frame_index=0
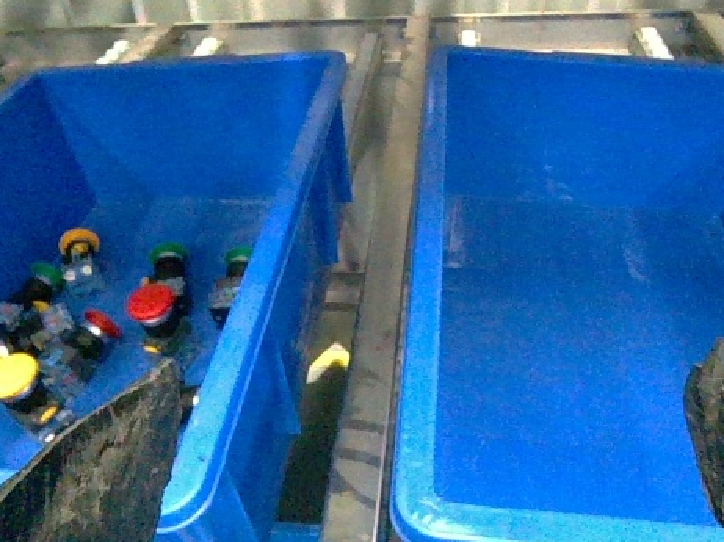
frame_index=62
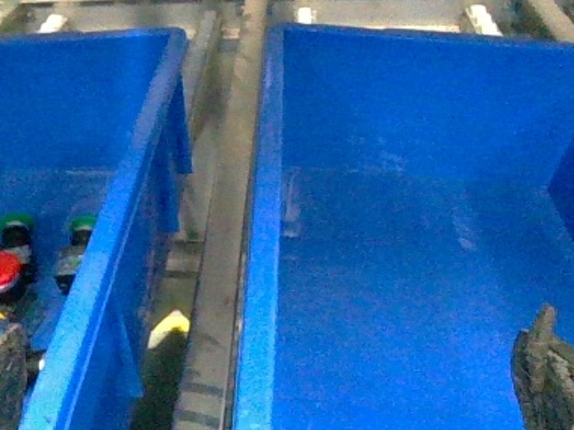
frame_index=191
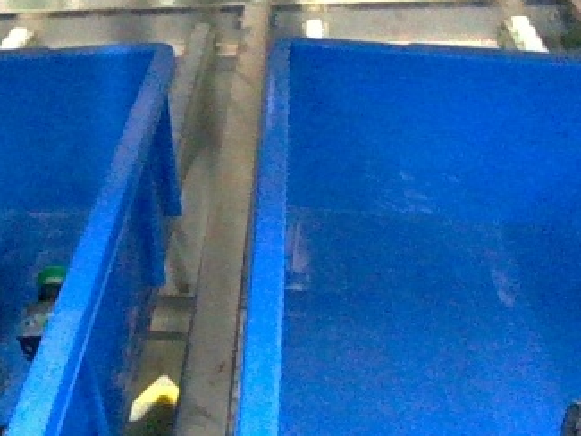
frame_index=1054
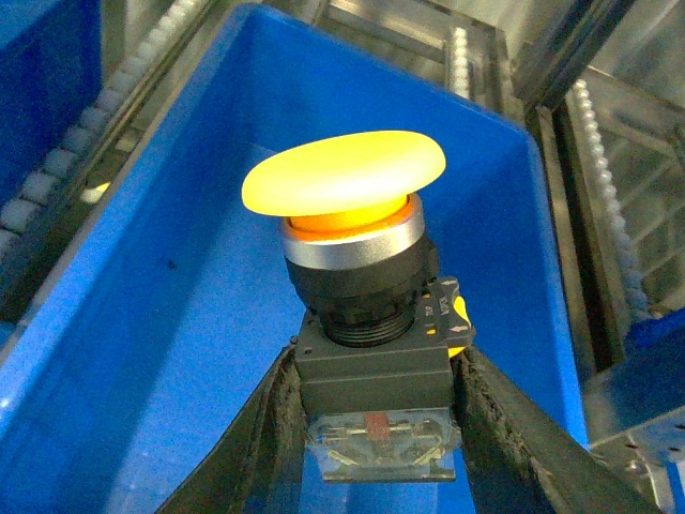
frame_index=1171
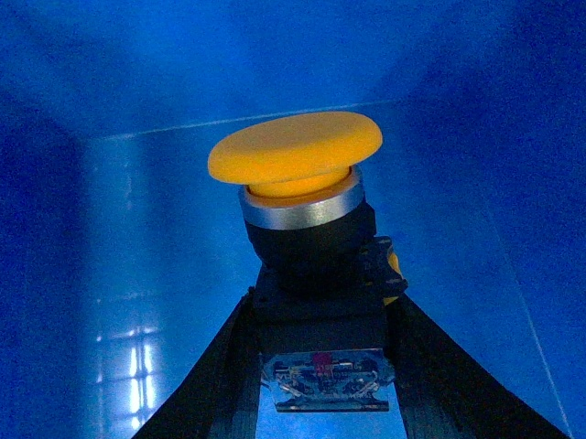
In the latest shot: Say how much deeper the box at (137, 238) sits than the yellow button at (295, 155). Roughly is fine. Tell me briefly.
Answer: 18cm behind.
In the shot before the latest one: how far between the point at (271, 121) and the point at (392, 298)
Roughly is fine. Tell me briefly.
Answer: Estimated: 48cm.
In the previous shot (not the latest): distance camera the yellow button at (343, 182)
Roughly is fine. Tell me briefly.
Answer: 7cm or so.
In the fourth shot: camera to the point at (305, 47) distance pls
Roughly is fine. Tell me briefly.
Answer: 44cm from the camera.
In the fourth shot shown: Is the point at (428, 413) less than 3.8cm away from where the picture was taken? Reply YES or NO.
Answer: NO.
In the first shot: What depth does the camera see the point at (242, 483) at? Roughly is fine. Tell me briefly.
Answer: 35cm.
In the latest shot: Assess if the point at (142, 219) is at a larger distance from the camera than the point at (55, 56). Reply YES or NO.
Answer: YES.
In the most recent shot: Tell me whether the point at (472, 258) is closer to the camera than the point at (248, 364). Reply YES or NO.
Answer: NO.
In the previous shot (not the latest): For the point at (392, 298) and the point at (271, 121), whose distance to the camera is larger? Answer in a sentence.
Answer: It would be the point at (271, 121).
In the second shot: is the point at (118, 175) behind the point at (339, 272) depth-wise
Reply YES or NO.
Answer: NO.
